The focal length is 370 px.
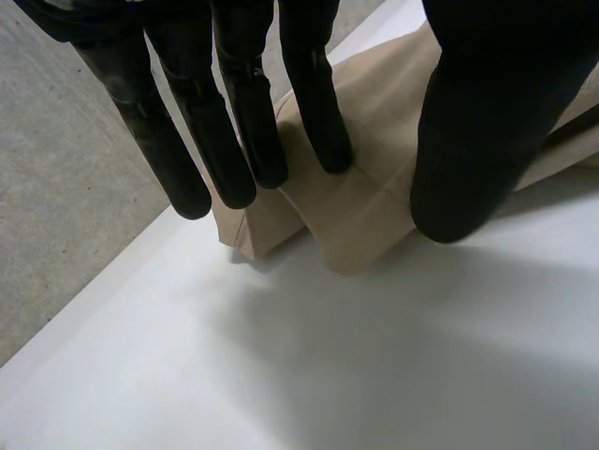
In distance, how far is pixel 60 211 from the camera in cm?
46.3

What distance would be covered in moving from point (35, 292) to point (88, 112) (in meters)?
0.238

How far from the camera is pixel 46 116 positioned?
1.482 ft

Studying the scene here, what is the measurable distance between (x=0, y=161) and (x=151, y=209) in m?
0.177

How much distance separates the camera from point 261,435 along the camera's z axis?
0.397 feet

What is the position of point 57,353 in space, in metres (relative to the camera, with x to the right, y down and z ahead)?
(-0.215, 0.111, 0.322)

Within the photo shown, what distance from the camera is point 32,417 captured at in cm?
24.5

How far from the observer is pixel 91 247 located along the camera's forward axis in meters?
0.483

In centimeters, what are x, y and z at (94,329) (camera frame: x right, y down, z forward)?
(-17.3, 8.5, 30.7)

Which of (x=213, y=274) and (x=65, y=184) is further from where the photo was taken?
(x=65, y=184)

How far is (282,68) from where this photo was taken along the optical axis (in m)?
0.647

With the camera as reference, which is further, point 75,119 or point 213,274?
point 75,119

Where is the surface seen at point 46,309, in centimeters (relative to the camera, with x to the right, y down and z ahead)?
(-31.7, 10.2, 45.5)

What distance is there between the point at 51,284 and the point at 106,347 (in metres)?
0.266

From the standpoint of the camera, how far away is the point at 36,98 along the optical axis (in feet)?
1.463

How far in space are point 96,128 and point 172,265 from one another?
0.964 ft

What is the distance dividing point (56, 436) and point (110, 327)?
3.60 inches

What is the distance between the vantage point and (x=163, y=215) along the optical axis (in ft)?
1.672

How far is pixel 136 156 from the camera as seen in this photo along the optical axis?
1.684 ft

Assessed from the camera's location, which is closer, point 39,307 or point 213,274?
point 213,274

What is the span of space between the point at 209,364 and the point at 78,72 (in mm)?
472
